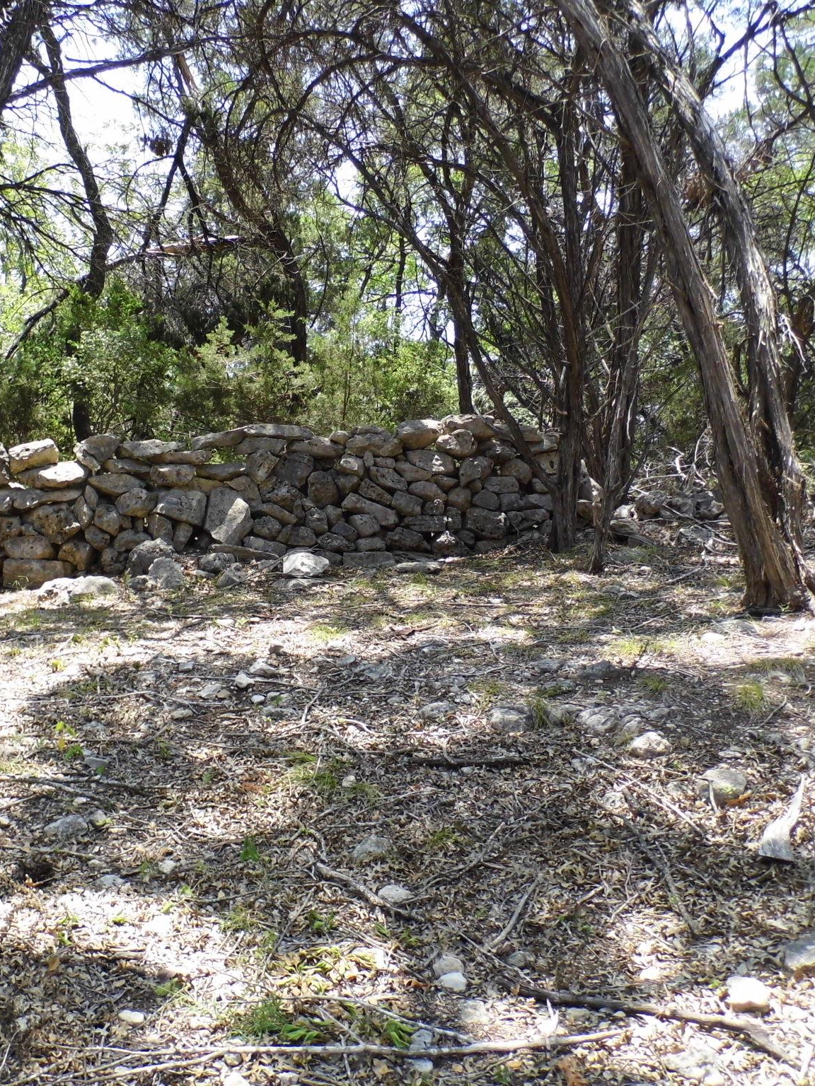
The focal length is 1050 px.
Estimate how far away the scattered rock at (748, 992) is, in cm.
262.0
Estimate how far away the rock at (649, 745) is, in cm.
414.0
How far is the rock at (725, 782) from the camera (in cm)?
370.0
